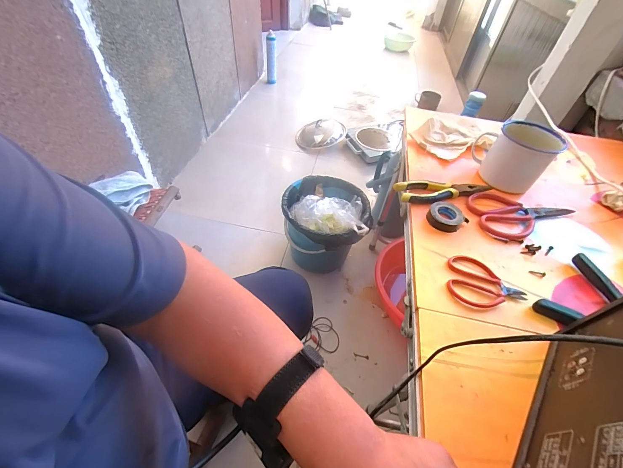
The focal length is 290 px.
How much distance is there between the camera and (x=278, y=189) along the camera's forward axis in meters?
1.325

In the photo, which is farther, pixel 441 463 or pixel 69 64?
pixel 69 64

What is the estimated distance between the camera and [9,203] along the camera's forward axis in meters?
0.147

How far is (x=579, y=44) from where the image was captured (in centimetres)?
75.3

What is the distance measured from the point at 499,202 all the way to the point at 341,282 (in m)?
0.602

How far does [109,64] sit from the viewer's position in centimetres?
89.7

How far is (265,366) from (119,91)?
1.096m

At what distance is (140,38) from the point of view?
39.81 inches

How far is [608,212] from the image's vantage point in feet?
1.744

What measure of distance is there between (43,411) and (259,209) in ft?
3.686

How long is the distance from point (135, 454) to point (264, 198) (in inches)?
43.85

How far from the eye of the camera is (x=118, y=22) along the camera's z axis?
0.905m

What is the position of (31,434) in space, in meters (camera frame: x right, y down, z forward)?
(-0.152, 0.109, 0.157)

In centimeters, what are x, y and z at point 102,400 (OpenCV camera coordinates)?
(-15.9, 12.6, 21.9)

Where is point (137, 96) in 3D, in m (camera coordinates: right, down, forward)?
(-0.627, -0.494, 1.034)

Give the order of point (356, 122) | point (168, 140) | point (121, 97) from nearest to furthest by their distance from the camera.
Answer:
point (121, 97) < point (168, 140) < point (356, 122)

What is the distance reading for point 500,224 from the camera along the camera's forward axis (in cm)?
48.2

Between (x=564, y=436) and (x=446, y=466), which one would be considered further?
(x=564, y=436)

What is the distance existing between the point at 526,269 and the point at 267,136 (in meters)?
1.701

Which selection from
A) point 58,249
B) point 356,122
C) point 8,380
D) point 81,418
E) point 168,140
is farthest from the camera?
point 356,122

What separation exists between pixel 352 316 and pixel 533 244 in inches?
23.29

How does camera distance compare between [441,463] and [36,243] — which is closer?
[36,243]

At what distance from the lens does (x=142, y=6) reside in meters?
1.011
